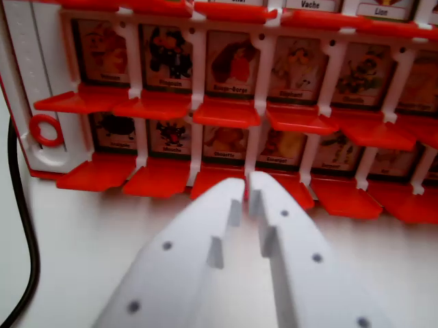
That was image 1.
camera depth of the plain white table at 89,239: 141 millimetres
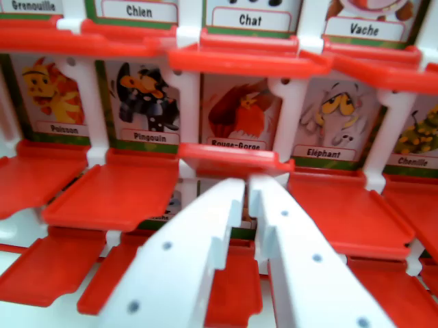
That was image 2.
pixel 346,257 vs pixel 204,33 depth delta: 37 millimetres
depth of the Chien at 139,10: 65 millimetres
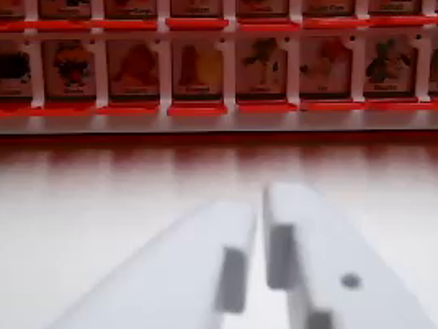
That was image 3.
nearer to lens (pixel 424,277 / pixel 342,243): Pixel 342,243
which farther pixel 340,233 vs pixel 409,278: Pixel 409,278
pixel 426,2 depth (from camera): 267 millimetres
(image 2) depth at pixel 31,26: 63 millimetres
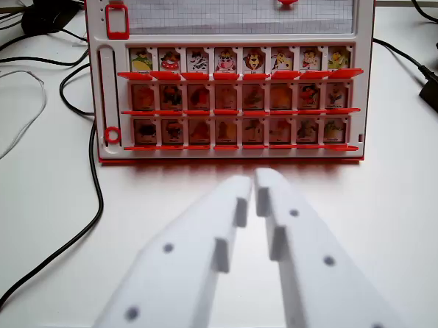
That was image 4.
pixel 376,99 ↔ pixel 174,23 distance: 295 millimetres
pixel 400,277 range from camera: 225 millimetres
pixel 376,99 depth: 360 millimetres
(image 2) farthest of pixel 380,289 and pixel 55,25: Pixel 380,289
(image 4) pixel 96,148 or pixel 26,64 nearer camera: Pixel 96,148
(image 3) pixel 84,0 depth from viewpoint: 264 millimetres
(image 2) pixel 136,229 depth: 105 millimetres
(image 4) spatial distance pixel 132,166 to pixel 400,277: 291 millimetres
